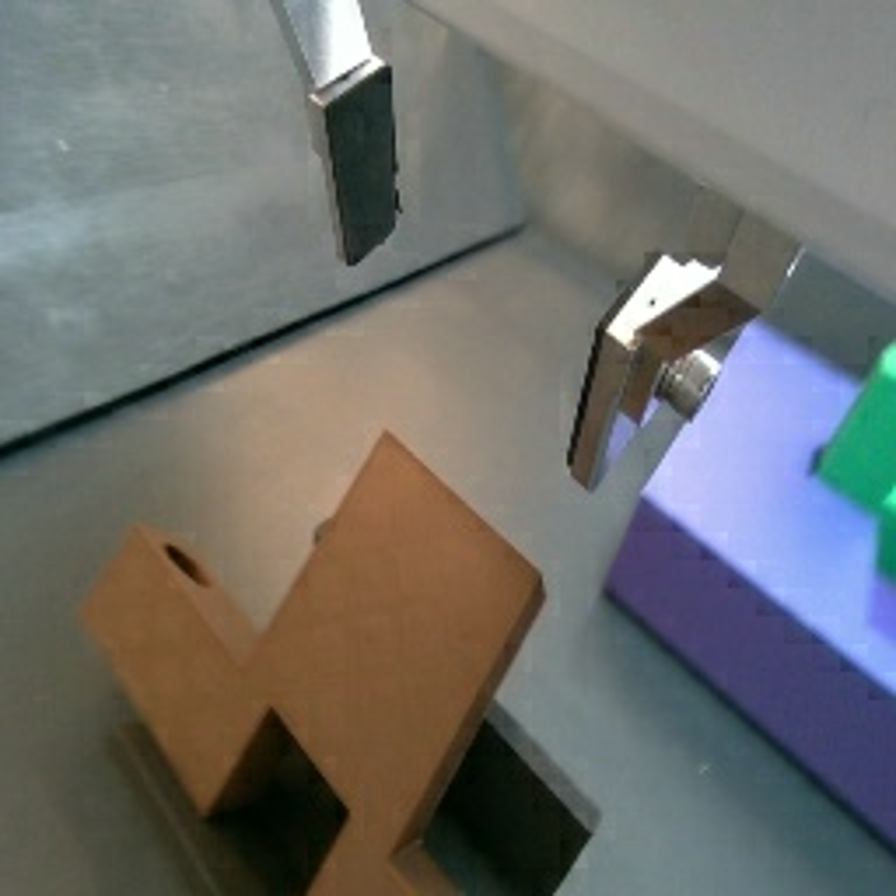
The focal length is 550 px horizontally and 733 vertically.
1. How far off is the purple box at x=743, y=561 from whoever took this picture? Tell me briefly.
It's roughly 23.8 cm from the lens.
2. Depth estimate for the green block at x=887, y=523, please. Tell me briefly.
I'd estimate 28.1 cm.
